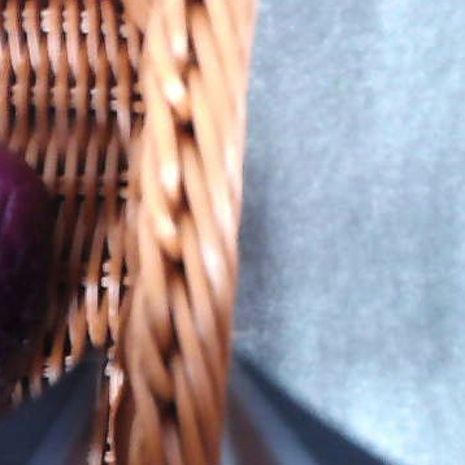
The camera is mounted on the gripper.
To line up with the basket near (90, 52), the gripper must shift left.
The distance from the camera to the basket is 14.8 cm.
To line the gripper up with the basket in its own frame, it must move 6.4 cm up.
